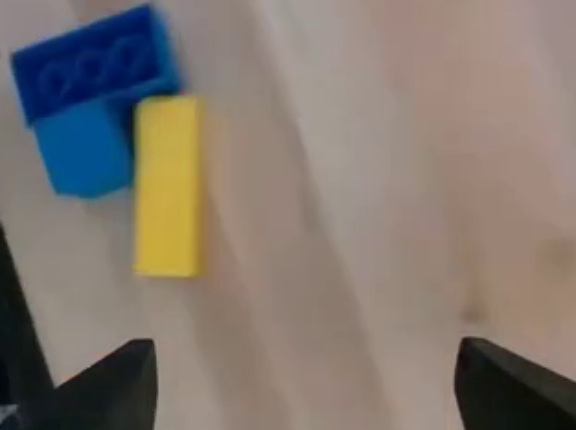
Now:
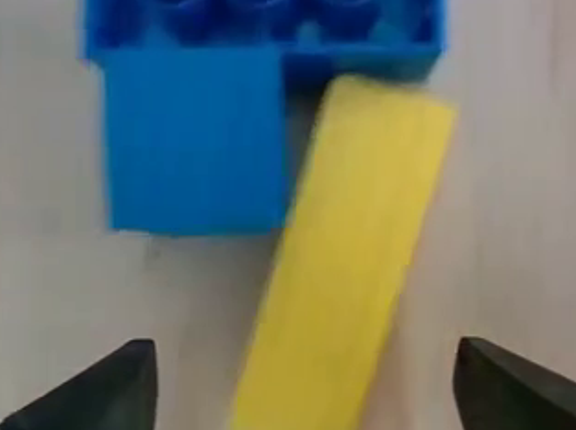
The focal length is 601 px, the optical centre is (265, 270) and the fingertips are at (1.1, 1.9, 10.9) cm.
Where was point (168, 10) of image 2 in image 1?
[58, 97]
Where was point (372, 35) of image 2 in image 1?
[144, 79]
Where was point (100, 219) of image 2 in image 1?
[52, 192]
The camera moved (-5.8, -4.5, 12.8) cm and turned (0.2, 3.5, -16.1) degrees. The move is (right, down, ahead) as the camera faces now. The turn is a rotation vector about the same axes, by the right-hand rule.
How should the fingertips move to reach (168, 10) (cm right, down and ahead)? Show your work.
Match in image 1: (58, 97)
Lens distortion: small
Without the rotation = (58, 97) rotated by (-0.2, -3.5, 16.1) degrees = (74, 39)
Disparity in x = 74 − 168 = -94 px
Pixels from centre = 74 − 265 = -191 px
Depth = (focal length × move right − pixels from centre × move ahead) / disparity = (601 × (-5.8) − (-191) × 12.8) / (-94) = (-3485.8 − (-2444.8)) / (-94) = -1041 / (-94) = 11.1 cm
Right of the camera = (x − centre x) × depth / focal length = (168 − 265) × 11.1 / 601 = -1.8 cm
Down from the camera = (y − centre y) × depth / focal length = (10 − 270) × 11.1 / 601 = -4.8 cm
Offset = (right, down, depth) − fingertips = (-1.8, -4.8, 11.1) − (1.1, 1.9, 10.9) = (-2.9, -6.7, 0.2) cm
Is that point where the fingertips would close? no
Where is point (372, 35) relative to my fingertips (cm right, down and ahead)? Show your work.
Match in image 1: (144, 79)
Lens distortion: small
Without the rotation = (144, 79) rotated by (-0.2, -3.5, 16.1) degrees = (164, 48)
Disparity in x = 164 − 372 = -208 px
Pixels from centre = 164 − 265 = -101 px
Depth = (focal length × move right − pixels from centre × move ahead) / disparity = (601 × (-5.8) − (-101) × 12.8) / (-208) = (-3485.8 − (-1292.8)) / (-208) = -2193 / (-208) = 10.5 cm
Right of the camera = (x − centre x) × depth / focal length = (372 − 265) × 10.5 / 601 = 1.9 cm
Down from the camera = (y − centre y) × depth / focal length = (35 − 270) × 10.5 / 601 = -4.1 cm
Offset = (right, down, depth) − fingertips = (1.9, -4.1, 10.5) − (1.1, 1.9, 10.9) = (0.8, -6.0, -0.4) cm
Is that point where the fingertips would close? no
